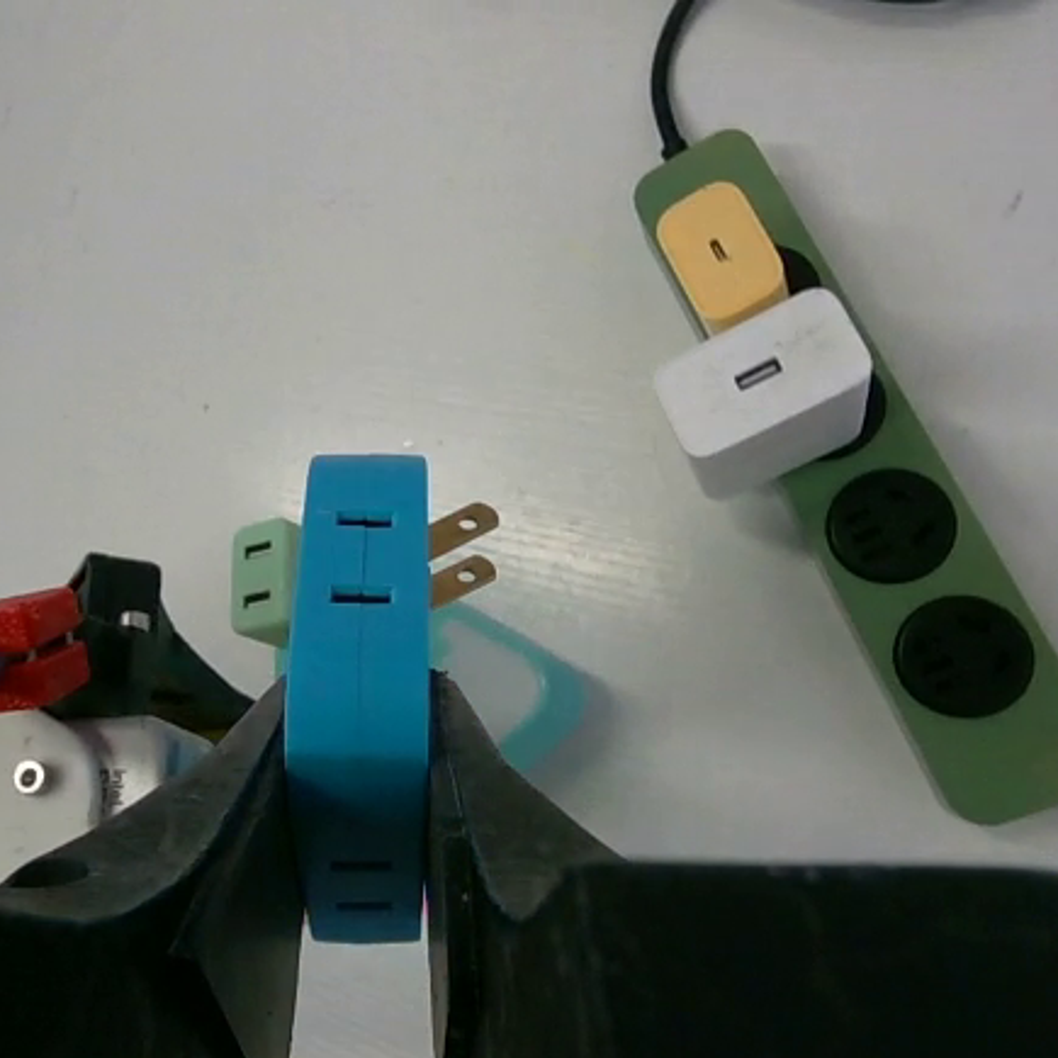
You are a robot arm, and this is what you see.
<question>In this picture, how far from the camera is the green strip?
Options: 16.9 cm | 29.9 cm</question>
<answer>29.9 cm</answer>
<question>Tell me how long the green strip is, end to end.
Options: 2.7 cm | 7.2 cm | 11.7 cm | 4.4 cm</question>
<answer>11.7 cm</answer>
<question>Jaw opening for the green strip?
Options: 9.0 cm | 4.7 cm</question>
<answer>4.7 cm</answer>
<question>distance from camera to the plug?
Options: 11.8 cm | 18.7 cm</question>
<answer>11.8 cm</answer>
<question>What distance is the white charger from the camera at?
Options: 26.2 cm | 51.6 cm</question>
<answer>26.2 cm</answer>
